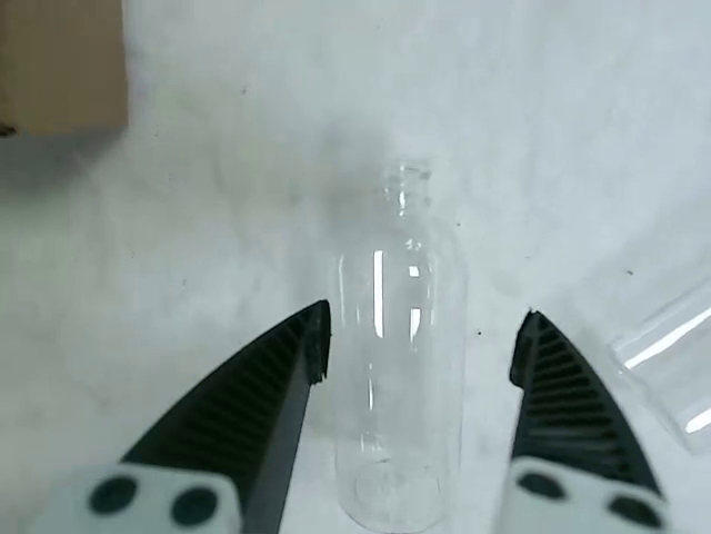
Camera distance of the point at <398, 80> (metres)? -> Roughly 0.159 m.
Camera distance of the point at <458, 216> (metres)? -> Roughly 0.171 m.
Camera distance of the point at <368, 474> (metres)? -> Roughly 0.198 m.
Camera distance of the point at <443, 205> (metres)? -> Roughly 0.170 m.
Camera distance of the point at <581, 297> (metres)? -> Roughly 0.178 m.
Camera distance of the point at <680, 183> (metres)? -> Roughly 0.167 m.
